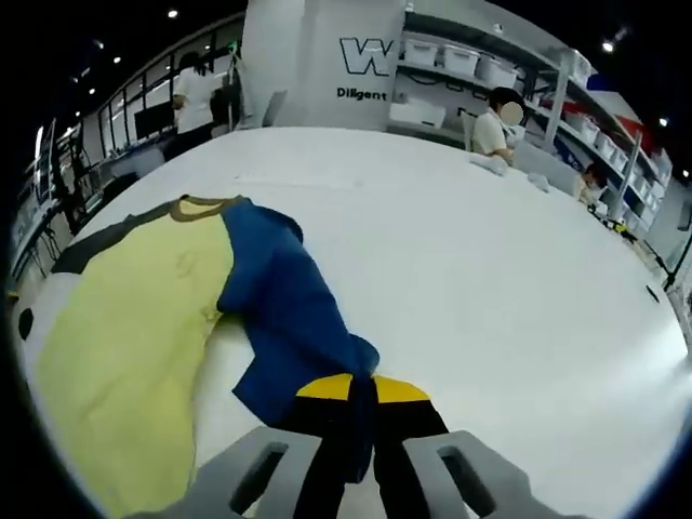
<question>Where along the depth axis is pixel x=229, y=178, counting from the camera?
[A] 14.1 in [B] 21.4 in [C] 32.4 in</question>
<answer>A</answer>
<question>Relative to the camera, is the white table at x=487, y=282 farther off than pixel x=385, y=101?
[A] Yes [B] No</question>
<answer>B</answer>
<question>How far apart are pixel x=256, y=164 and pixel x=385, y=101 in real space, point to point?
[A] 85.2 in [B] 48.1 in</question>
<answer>A</answer>
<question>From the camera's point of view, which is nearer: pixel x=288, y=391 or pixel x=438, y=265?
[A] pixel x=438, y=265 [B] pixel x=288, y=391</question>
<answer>B</answer>
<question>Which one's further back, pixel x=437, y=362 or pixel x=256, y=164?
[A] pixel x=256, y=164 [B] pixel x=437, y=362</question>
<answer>A</answer>
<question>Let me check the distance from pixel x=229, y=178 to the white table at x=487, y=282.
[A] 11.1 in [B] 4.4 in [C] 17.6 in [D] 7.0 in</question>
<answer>C</answer>
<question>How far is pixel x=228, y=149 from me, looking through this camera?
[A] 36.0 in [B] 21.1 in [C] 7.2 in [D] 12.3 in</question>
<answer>B</answer>
